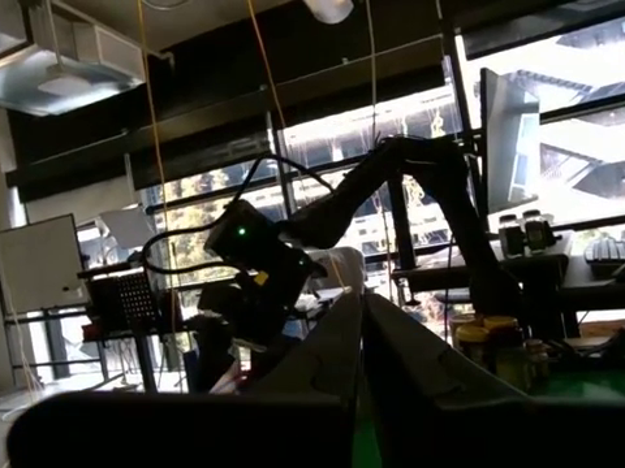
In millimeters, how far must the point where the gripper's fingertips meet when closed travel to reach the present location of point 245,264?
395

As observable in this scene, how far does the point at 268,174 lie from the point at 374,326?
340.9 centimetres

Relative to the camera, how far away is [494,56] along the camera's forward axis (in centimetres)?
306.7

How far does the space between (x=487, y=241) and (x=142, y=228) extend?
3.09m

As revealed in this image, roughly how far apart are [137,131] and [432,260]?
10.603 feet

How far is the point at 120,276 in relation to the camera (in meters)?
2.36

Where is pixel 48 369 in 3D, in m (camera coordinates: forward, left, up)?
(3.822, 2.378, -1.229)

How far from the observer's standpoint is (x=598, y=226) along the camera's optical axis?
292.6 centimetres

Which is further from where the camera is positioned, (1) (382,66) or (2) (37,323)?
(2) (37,323)

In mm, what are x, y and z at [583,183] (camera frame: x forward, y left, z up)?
(2961, -1949, 360)

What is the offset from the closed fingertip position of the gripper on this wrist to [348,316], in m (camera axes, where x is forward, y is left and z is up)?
(-0.021, 0.005, 0.003)

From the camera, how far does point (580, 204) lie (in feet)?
9.77

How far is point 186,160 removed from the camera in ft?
11.90

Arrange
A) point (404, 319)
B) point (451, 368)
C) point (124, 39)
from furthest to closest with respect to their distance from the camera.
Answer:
point (124, 39), point (404, 319), point (451, 368)

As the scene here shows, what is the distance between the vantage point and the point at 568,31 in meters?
2.89

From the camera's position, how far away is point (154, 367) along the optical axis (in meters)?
3.01

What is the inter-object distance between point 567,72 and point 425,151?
9.885 ft

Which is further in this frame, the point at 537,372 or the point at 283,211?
the point at 283,211

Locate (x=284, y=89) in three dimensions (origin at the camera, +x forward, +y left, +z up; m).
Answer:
(3.279, 0.215, 1.123)

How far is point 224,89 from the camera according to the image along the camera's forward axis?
11.245 ft

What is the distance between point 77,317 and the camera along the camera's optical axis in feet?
12.35

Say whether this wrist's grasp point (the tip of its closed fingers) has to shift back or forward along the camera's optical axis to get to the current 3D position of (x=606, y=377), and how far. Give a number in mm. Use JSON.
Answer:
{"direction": "forward", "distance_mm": 495}

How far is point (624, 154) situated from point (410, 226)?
8.352 feet

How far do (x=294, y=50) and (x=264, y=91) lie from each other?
0.39 metres

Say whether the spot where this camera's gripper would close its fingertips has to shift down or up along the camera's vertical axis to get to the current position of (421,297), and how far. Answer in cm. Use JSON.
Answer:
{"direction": "down", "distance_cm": 16.0}

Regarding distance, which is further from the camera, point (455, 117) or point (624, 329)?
point (455, 117)

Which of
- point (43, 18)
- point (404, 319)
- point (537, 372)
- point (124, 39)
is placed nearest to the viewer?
point (404, 319)
